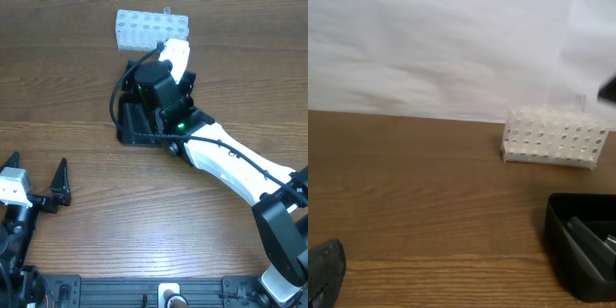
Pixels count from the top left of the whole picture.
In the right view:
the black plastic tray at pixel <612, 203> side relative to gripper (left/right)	right
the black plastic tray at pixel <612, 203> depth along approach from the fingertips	10 in
